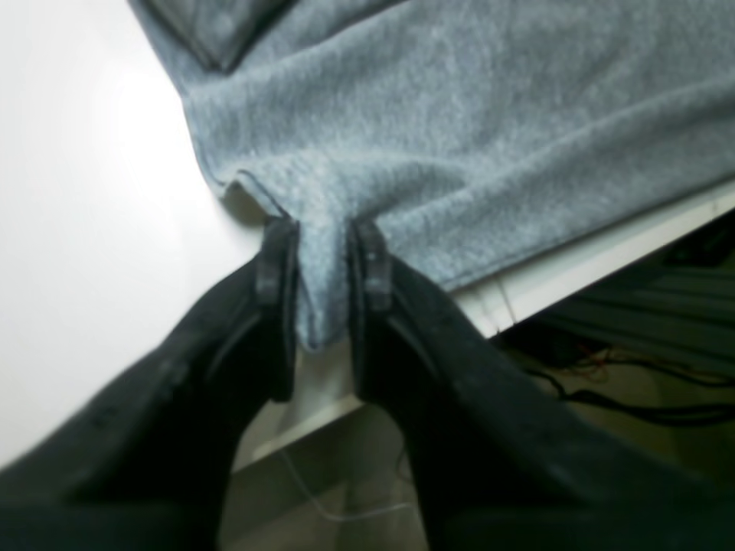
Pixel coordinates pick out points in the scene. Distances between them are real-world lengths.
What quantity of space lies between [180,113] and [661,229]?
226mm

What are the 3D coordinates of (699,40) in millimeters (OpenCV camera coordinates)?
(149, -106, 200)

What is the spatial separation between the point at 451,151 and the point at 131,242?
0.443 feet

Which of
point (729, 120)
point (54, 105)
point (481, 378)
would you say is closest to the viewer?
point (481, 378)

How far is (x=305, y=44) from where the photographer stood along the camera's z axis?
0.159 meters

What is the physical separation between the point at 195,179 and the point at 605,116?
0.176 meters

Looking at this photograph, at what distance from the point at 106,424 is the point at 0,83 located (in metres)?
0.167

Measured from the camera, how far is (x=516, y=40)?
0.577 ft

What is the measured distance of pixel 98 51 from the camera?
152mm

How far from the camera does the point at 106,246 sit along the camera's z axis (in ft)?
0.519

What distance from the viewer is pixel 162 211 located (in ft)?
0.533

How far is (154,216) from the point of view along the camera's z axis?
0.531ft

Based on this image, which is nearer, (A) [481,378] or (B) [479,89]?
(A) [481,378]

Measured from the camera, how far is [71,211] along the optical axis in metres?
0.154

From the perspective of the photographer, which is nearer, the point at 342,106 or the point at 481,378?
the point at 481,378

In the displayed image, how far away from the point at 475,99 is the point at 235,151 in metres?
0.099

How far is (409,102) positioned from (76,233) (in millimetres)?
143

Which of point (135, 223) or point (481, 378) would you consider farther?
point (135, 223)

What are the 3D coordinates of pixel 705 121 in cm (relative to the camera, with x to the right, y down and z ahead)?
(15.4, -7.1, 20.4)

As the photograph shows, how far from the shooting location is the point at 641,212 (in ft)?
0.689

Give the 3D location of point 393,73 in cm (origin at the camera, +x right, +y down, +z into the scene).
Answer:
(1.0, -8.1, 16.8)

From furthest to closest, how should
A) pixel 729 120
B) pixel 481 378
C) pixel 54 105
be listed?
pixel 729 120
pixel 54 105
pixel 481 378

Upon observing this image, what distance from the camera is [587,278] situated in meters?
0.210
